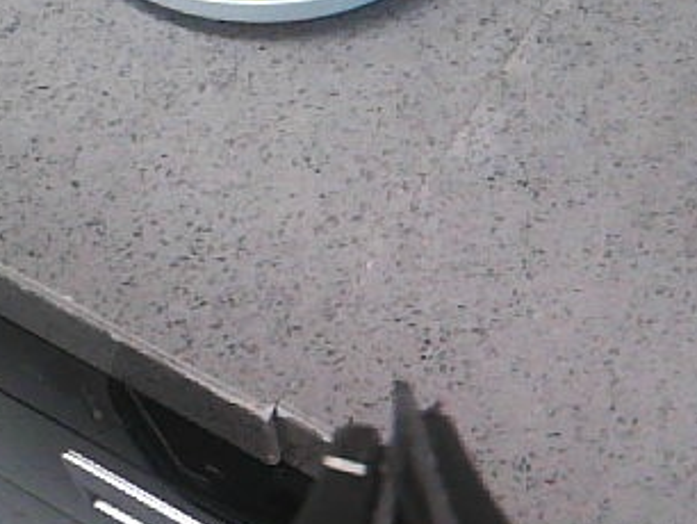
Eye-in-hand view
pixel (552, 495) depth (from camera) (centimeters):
32
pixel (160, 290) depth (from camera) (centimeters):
35
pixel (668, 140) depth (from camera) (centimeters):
39
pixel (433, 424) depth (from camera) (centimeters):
11
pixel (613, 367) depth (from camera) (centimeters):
34
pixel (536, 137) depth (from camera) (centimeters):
39
